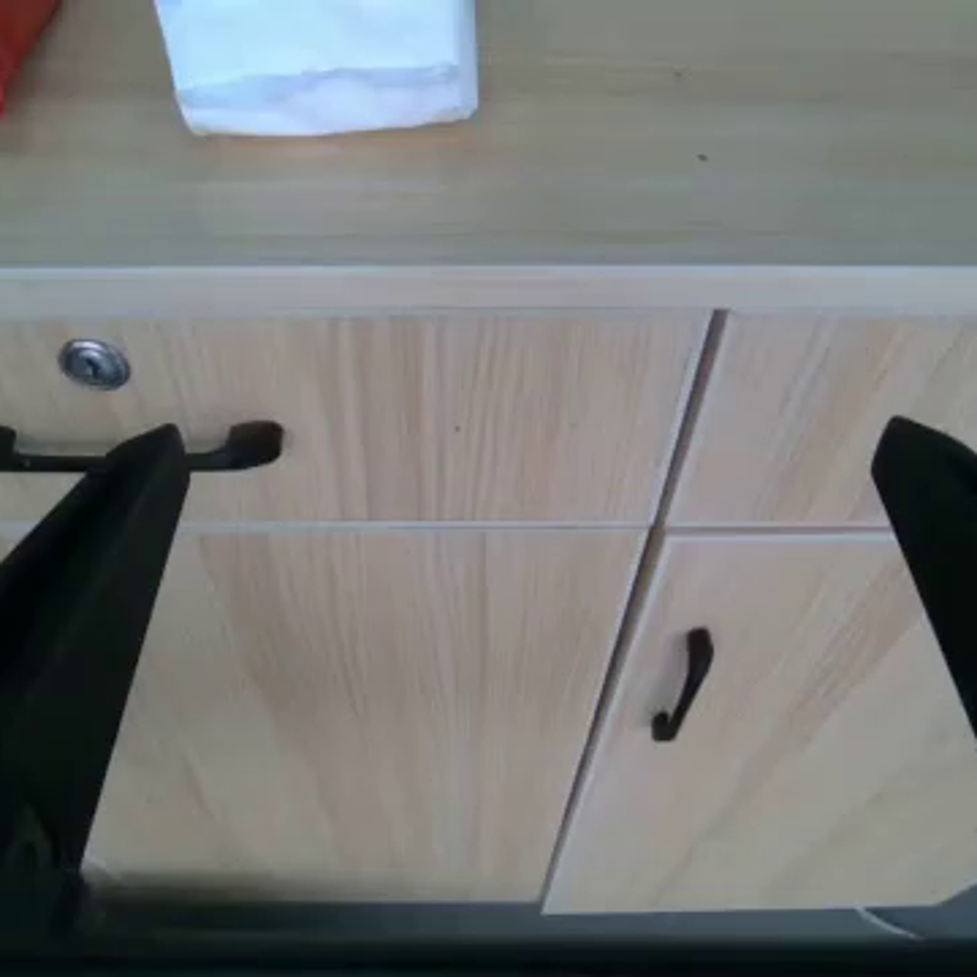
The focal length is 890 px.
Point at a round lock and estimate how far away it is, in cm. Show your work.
Pixel: (93, 365)
Endpoints: (58, 365), (128, 365)
Size in pixels = 128 − 58 = 70 px
Actual size ≈ 2.6 cm
Distance = focal length × actual size ÷ size in pixels = 890 × 2.6 ÷ 70 = 33.1 cm
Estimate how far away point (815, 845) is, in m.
0.937
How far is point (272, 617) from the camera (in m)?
0.518
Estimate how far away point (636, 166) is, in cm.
33.9
